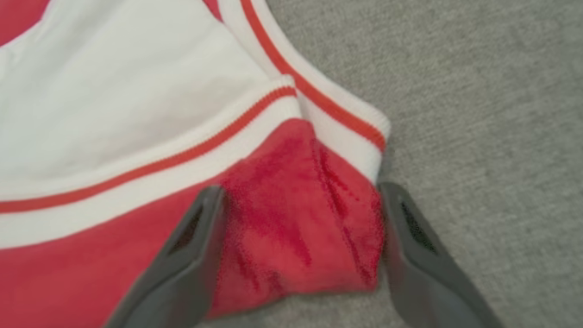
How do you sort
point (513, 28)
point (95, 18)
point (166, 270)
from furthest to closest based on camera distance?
point (95, 18) → point (513, 28) → point (166, 270)

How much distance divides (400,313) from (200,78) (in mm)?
87

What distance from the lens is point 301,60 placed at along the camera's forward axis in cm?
12.4

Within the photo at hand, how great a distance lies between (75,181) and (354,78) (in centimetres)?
9.1

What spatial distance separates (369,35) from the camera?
123 mm

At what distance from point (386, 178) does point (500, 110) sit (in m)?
0.03

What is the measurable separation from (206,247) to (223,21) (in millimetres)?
86

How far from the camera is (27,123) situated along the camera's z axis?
0.15 m

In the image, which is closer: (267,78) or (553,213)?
(553,213)

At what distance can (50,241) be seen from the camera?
0.404ft

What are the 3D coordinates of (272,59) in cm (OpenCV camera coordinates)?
(-0.6, -3.1, 12.8)

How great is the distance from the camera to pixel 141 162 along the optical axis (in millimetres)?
126

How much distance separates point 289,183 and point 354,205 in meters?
0.02

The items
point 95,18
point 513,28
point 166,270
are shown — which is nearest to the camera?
point 166,270

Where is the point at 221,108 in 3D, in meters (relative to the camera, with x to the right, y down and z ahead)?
(-0.021, -0.017, 0.126)

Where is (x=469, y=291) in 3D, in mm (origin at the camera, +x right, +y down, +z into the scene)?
(31, 22, 75)

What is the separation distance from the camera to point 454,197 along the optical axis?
0.314 feet

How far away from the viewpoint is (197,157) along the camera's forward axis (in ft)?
0.39

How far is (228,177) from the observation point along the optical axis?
11.1 centimetres

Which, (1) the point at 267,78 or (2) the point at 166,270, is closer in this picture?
(2) the point at 166,270

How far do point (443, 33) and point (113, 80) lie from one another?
10.6 cm

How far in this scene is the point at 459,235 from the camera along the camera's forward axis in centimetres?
9.2

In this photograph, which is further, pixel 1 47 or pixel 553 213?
pixel 1 47
